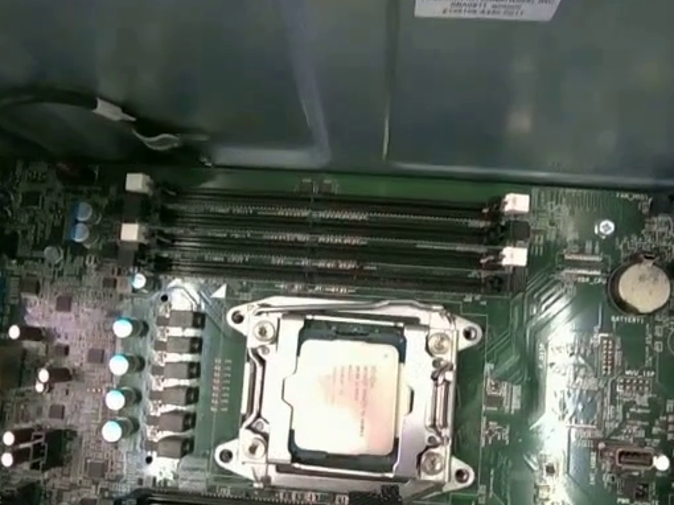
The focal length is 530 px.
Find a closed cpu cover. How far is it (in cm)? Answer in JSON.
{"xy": [435, 411], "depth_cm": 20.3}
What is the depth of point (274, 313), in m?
0.212
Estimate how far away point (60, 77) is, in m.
0.159
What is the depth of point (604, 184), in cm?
21.1
